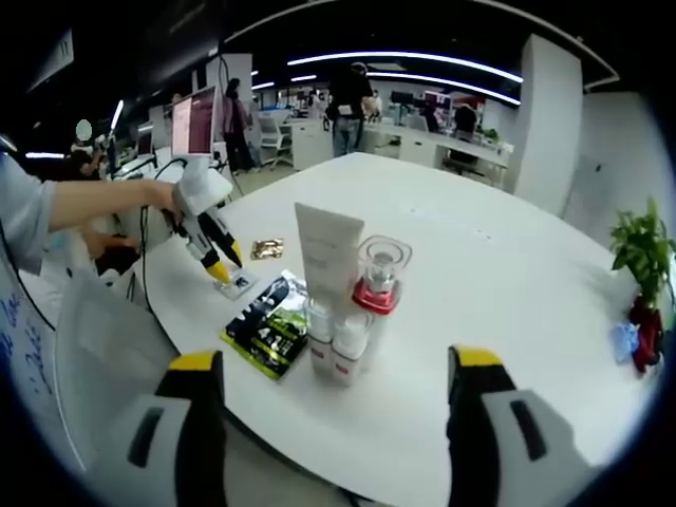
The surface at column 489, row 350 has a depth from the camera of 24.3 cm.
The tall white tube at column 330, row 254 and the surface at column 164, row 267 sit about 42.4 cm from each other.
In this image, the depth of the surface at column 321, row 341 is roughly 19.0 cm.
